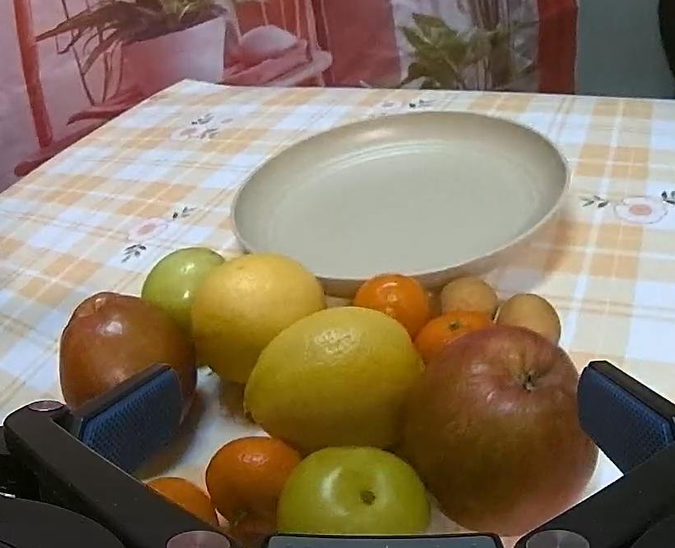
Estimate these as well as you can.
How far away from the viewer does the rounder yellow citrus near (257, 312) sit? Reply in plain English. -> In camera coordinates, the rounder yellow citrus near (257, 312) has a depth of 0.240 metres.
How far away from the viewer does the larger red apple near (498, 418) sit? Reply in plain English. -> In camera coordinates, the larger red apple near (498, 418) has a depth of 0.163 metres.
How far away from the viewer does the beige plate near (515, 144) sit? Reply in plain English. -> In camera coordinates, the beige plate near (515, 144) has a depth of 0.373 metres.
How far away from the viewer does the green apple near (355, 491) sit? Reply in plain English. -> In camera coordinates, the green apple near (355, 491) has a depth of 0.167 metres.
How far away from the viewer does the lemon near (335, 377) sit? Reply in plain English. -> In camera coordinates, the lemon near (335, 377) has a depth of 0.203 metres.
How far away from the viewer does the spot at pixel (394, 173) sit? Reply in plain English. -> In camera coordinates, the spot at pixel (394, 173) has a depth of 0.399 metres.
